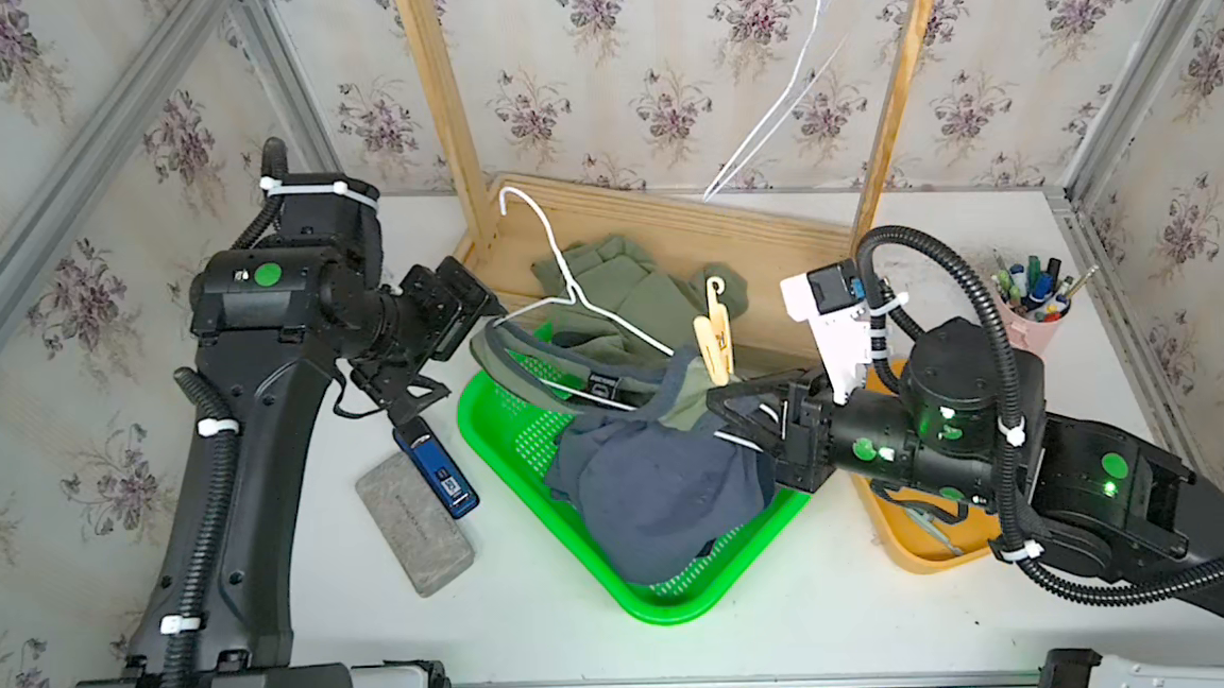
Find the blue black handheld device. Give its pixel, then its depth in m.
(460, 502), 0.883 m
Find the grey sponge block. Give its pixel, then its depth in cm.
(432, 548), 84.2 cm
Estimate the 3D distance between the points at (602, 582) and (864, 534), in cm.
31.3
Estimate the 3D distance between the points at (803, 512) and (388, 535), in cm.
45.5
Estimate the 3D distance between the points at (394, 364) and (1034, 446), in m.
0.462
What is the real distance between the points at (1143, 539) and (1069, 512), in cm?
3.8
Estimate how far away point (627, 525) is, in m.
0.807
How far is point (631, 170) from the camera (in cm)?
124.8
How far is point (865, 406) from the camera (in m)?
0.517
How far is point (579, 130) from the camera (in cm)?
118.7
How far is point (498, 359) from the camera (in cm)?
75.6
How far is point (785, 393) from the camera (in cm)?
52.9
